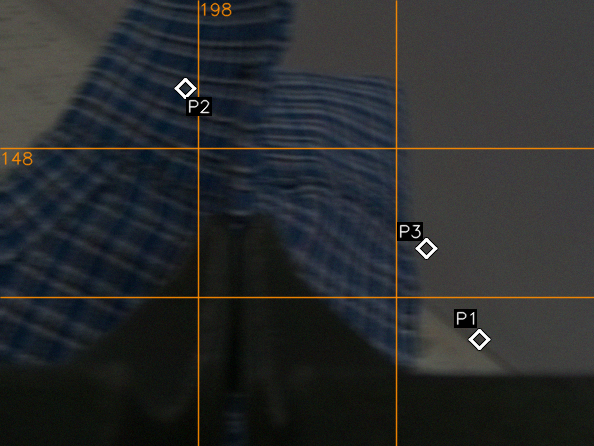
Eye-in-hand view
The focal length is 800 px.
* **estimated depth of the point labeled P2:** 16.1 cm
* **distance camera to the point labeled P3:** 68.3 cm
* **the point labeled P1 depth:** 71.7 cm
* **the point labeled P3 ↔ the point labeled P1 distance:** 9.9 cm
